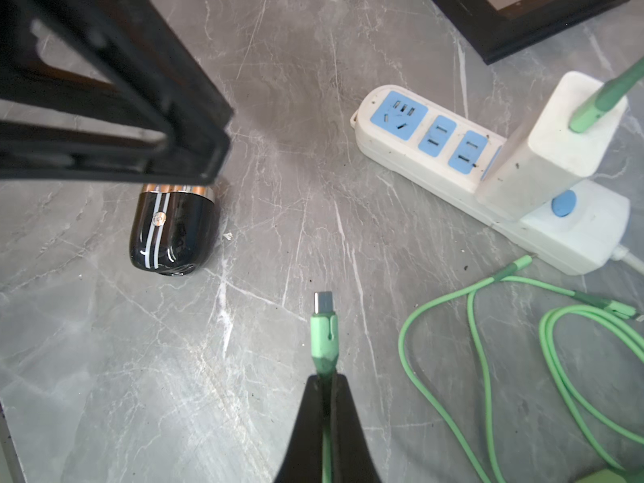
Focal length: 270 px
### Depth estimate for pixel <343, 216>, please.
Approximately 0.217 m.

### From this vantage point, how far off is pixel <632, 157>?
Approximately 0.205 m.

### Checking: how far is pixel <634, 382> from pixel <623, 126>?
Approximately 0.183 m.

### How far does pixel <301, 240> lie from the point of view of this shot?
Approximately 0.215 m.

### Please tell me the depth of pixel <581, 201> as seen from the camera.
Approximately 0.171 m.

